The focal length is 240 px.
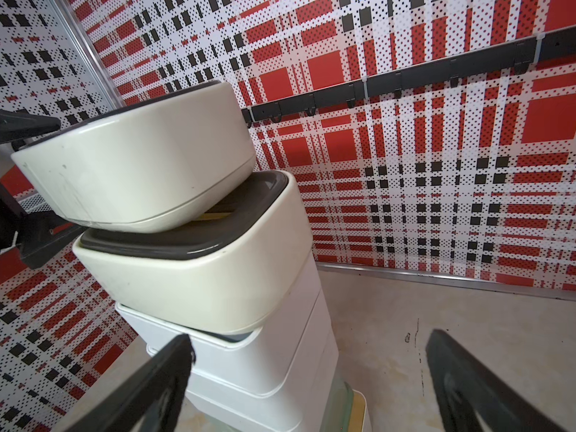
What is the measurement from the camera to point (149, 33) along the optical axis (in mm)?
588

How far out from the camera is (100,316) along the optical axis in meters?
0.735

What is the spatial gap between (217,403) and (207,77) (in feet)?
1.957

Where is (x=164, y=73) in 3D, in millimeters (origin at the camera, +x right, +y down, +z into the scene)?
(-309, -337, 631)

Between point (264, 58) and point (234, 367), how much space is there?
51.9 centimetres

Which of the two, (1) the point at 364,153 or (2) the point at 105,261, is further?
(1) the point at 364,153

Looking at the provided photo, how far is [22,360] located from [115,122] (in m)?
0.785

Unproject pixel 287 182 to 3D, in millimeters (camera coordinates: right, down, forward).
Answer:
(1, -25, 191)

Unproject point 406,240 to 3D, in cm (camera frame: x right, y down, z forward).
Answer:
(32.1, 6.1, 62.6)

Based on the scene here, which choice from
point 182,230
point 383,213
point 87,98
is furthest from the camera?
point 87,98

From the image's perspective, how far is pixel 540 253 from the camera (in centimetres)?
48.0

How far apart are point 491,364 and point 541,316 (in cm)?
15.2

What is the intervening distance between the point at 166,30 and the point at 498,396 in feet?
2.437

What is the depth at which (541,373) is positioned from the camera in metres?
0.381

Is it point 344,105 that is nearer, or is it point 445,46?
point 445,46

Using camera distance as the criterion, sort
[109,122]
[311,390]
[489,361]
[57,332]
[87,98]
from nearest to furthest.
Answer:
[109,122], [311,390], [489,361], [57,332], [87,98]

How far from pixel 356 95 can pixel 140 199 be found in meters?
0.409

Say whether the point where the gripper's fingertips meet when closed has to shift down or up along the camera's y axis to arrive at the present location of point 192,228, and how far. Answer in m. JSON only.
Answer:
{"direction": "up", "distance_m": 0.042}

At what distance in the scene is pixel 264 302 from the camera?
0.160 meters

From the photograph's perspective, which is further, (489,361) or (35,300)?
(35,300)

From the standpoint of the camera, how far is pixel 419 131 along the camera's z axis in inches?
18.13

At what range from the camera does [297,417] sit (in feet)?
0.707

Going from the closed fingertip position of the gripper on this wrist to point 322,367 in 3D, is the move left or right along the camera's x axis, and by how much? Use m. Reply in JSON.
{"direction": "right", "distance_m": 0.032}

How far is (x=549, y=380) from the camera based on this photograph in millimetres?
371

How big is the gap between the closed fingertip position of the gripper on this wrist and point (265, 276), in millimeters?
66

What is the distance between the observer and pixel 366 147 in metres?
0.527

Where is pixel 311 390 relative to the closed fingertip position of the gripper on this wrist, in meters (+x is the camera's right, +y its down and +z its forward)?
(0.016, 0.109, 0.142)
